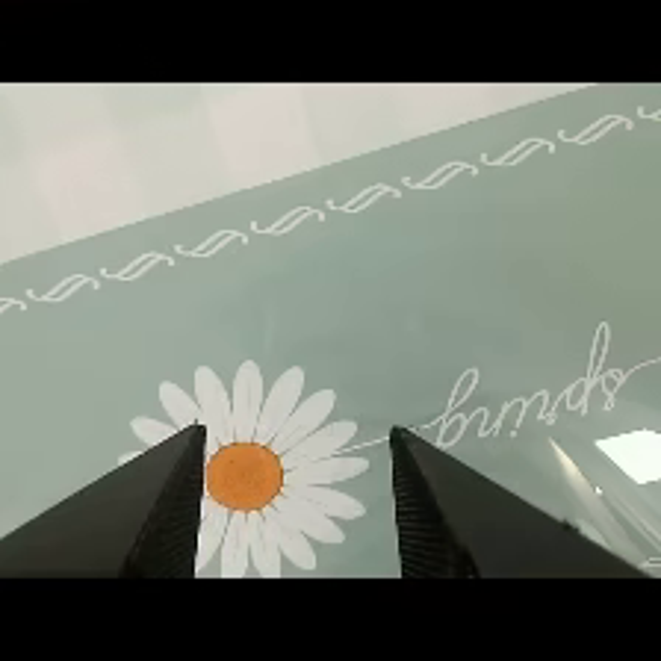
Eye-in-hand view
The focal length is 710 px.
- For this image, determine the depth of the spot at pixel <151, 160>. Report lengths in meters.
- approximately 0.305 m
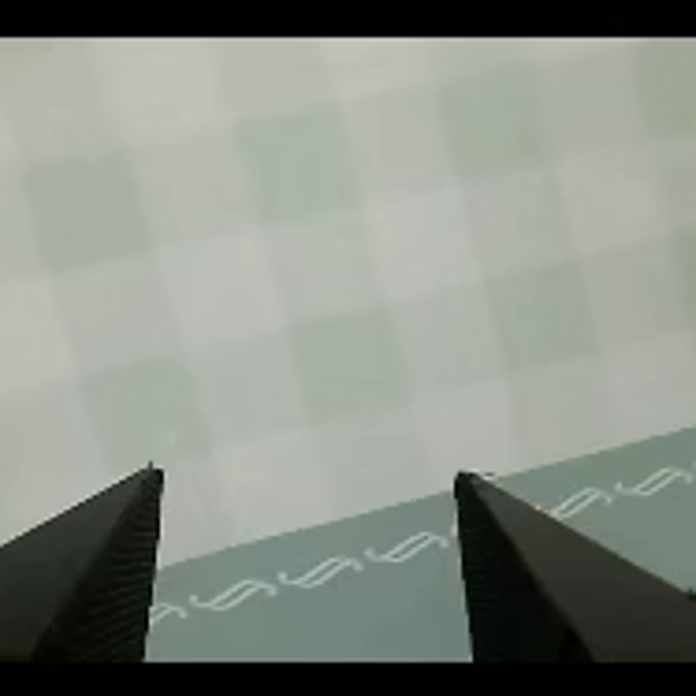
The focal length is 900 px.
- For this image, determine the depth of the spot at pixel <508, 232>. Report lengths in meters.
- approximately 0.342 m
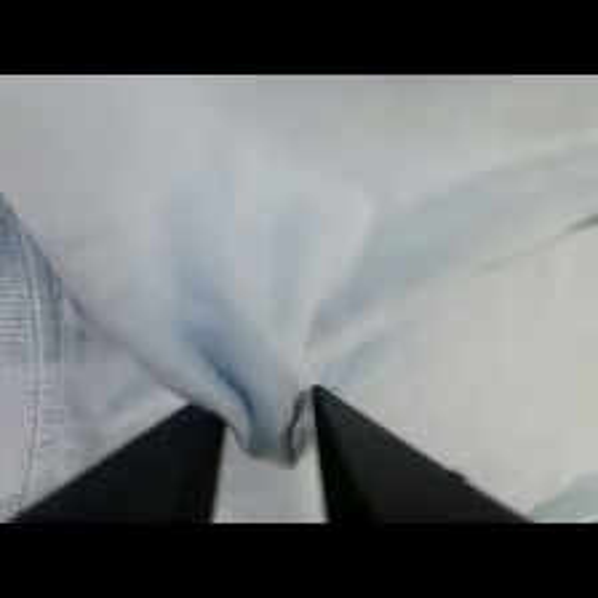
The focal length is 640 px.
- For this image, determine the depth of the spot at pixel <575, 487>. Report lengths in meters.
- approximately 0.381 m
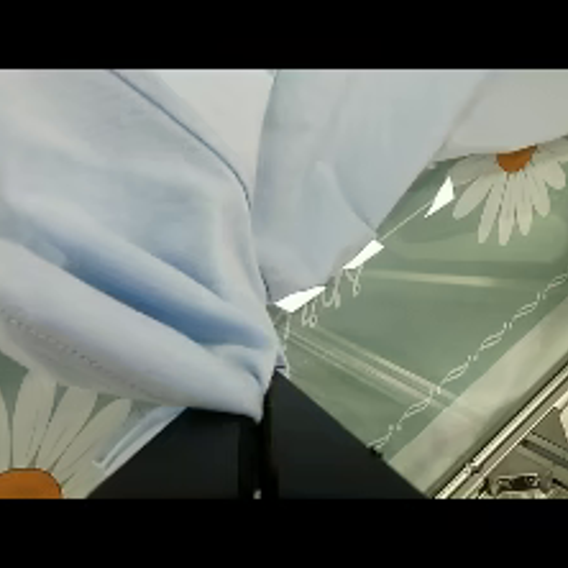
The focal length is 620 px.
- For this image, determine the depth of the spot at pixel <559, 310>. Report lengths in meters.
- approximately 0.431 m
